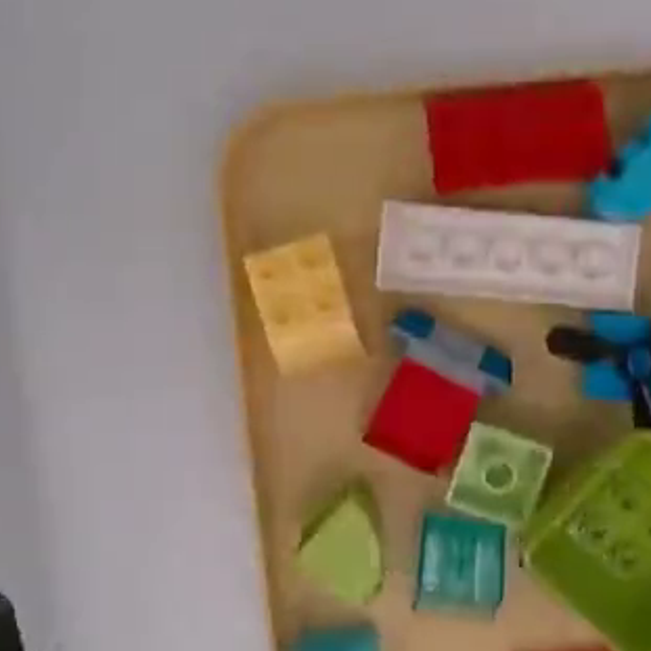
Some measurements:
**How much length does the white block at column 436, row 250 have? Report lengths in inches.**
3.8 in

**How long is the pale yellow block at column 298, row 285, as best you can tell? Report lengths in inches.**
1.8 in

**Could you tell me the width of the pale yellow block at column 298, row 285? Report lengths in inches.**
1.2 in

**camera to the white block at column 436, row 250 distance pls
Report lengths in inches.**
12.1 in

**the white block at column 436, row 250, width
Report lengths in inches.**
1.3 in

